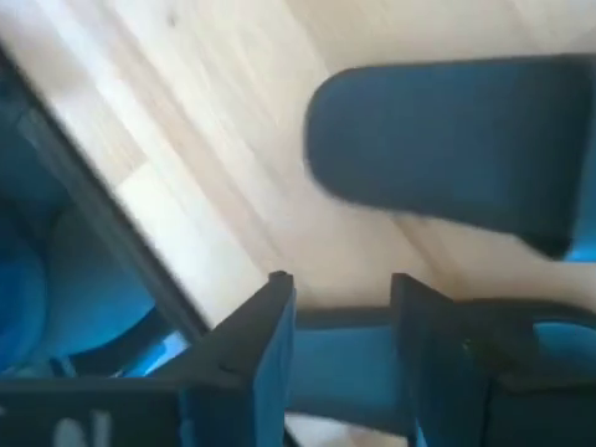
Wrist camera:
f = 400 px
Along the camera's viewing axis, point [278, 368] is 7.4 centimetres out.
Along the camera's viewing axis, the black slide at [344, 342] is 25.9 centimetres out.
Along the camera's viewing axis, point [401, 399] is 25.9 centimetres out.
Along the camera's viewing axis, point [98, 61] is 28.8 centimetres out.
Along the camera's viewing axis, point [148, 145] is 29.7 centimetres out.
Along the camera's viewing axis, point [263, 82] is 25.5 centimetres out.
